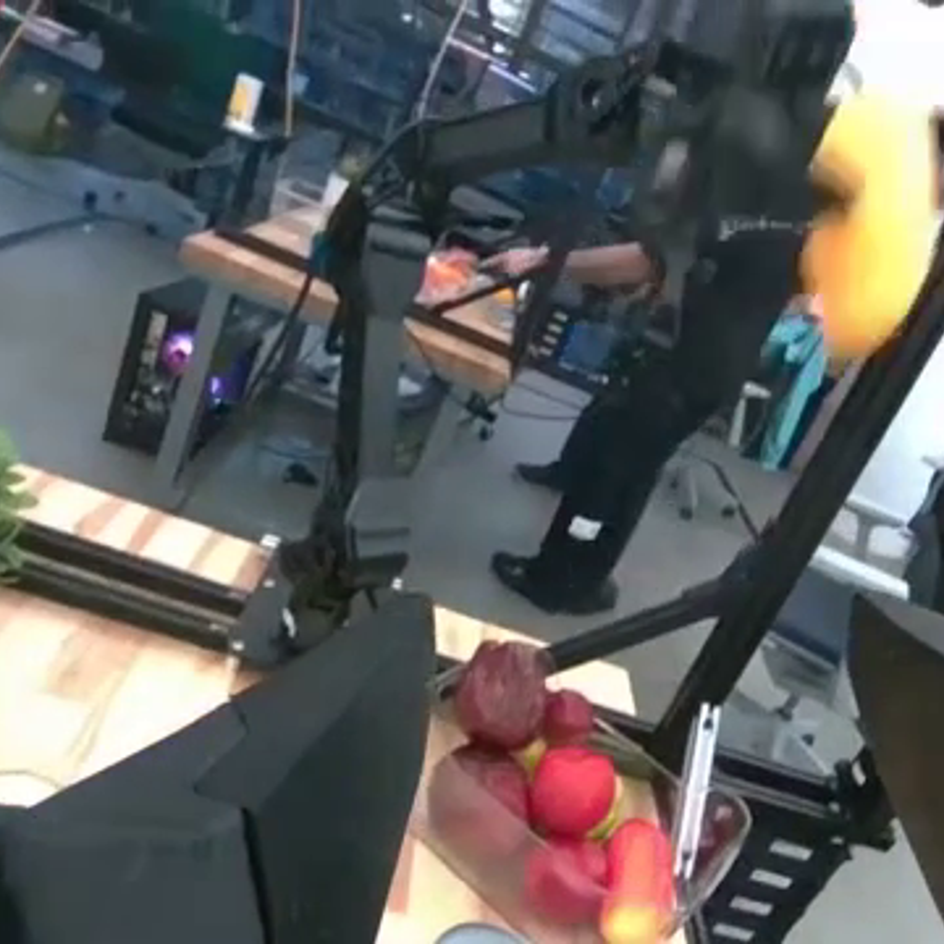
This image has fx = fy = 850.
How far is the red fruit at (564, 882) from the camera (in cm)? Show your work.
Actual size ≈ 5.8 cm
Endpoints: (525, 882), (604, 882)
Apparent size = 604 − 525 = 79 px
Depth = focal length × actual size / apparent size = 850 × 5.8 / 79 = 62.4 cm
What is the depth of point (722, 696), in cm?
80.5
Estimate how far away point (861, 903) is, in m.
2.179
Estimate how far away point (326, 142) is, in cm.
414.7
